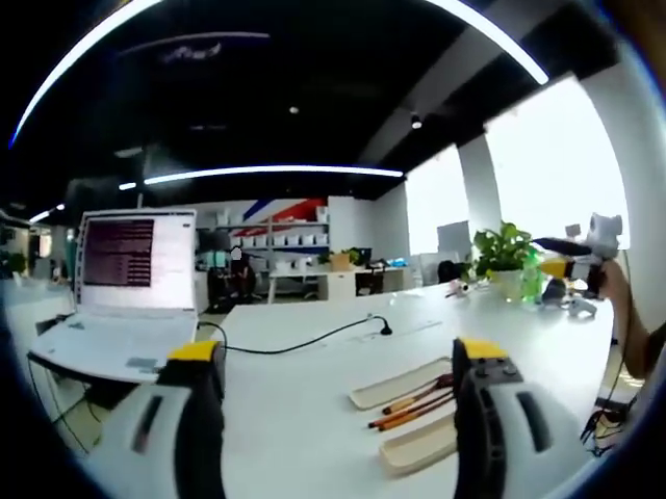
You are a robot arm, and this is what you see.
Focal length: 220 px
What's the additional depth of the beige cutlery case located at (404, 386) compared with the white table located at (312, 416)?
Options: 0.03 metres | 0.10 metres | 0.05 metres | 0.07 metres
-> 0.07 metres
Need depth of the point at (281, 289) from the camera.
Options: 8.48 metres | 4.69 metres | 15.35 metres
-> 4.69 metres
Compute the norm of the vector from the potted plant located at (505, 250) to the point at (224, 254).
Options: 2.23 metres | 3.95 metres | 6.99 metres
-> 3.95 metres
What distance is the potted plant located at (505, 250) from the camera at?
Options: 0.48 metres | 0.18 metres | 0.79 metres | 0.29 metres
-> 0.79 metres
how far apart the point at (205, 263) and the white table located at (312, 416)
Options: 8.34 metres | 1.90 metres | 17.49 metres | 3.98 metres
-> 3.98 metres
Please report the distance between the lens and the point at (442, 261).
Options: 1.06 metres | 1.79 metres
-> 1.79 metres
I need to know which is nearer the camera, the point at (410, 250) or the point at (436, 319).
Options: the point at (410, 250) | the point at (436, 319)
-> the point at (436, 319)
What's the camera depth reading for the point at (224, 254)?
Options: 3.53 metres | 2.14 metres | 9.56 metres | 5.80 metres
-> 3.53 metres
